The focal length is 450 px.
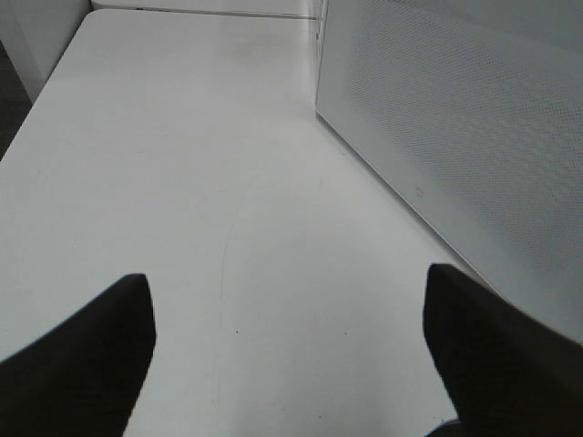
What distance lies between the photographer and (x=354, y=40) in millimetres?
446

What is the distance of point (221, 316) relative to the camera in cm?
37.4

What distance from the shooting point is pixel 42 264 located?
401 millimetres

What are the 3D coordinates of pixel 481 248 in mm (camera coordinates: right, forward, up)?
(170, 401, -45)

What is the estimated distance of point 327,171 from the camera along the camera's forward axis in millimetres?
491

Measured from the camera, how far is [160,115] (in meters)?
0.549

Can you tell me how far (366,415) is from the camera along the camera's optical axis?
327 mm

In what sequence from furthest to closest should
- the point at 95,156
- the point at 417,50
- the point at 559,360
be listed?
1. the point at 95,156
2. the point at 417,50
3. the point at 559,360

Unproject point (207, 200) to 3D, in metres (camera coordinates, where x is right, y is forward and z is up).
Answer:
(-0.084, 0.458, -0.002)

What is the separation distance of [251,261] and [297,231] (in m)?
0.055

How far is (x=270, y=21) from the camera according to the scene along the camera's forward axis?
27.71 inches

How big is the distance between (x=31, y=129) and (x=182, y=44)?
0.242 m

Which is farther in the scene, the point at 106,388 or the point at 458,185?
the point at 458,185

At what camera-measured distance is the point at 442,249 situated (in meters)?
0.426

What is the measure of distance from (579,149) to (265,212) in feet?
0.880

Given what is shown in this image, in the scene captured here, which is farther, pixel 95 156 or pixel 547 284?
pixel 95 156

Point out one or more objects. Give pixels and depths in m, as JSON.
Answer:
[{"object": "white dotted panel", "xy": [455, 137], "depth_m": 0.374}]

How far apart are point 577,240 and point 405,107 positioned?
0.179 metres
